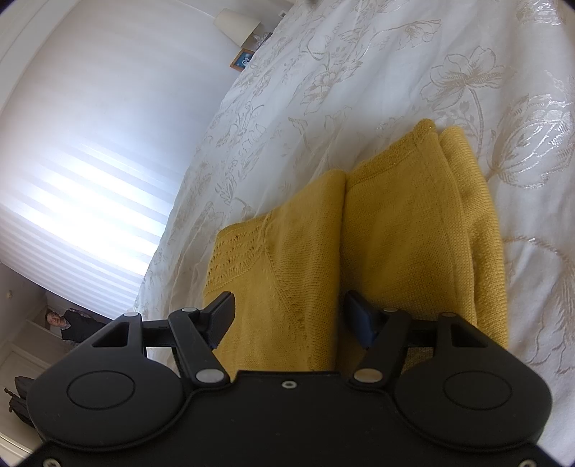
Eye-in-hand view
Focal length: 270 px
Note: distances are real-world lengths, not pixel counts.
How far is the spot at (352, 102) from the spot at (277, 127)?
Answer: about 13.3cm
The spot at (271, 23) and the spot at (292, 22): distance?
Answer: about 85.5cm
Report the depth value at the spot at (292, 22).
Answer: about 58.7cm
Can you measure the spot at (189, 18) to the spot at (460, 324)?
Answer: about 190.5cm
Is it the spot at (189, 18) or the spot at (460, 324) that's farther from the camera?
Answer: the spot at (189, 18)
